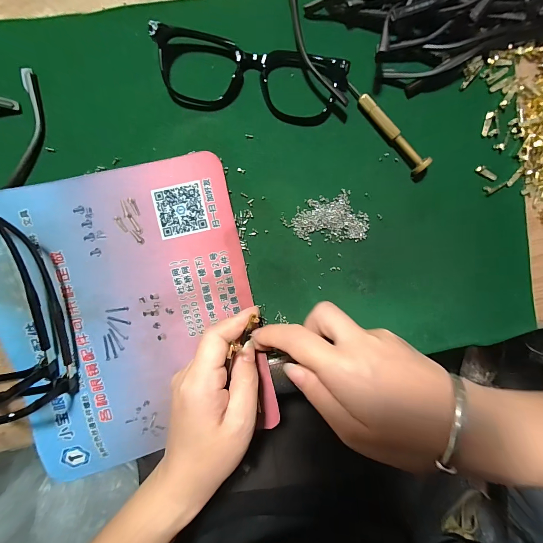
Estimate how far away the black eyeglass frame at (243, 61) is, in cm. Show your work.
Edge pixels: (159, 65), (346, 103)
True size ~ 14.2 cm
Size in the image = sqrt((346 - 159)**2 + (103 - 65)**2) = 191 px
Focal length ~ 290 px
Depth = focal length * true size / size in the image = 290 * 14.2 / 191 = 21.6 cm
